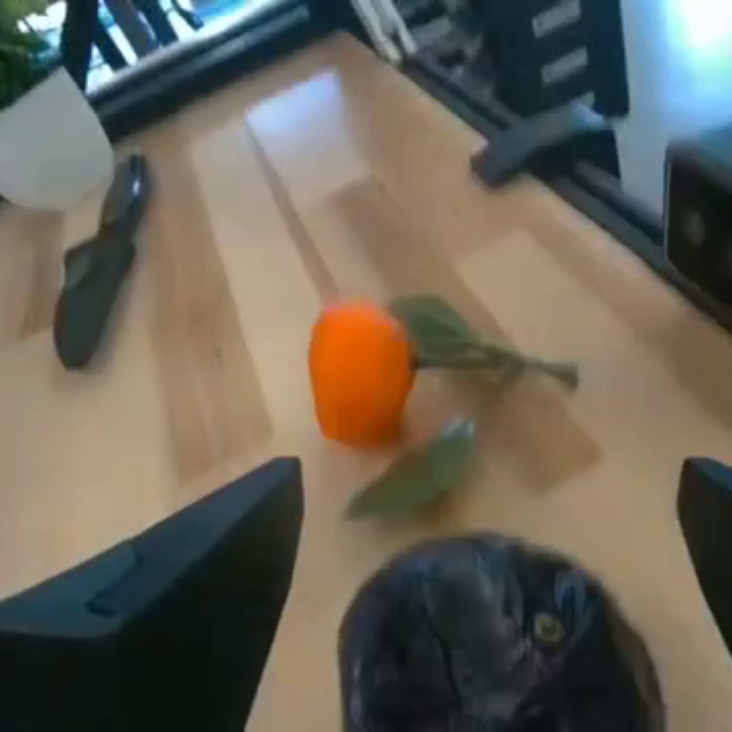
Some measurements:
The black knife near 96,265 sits 12 inches from the gripper's fingertips.
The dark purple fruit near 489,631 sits 1 inch from the gripper's fingertips.
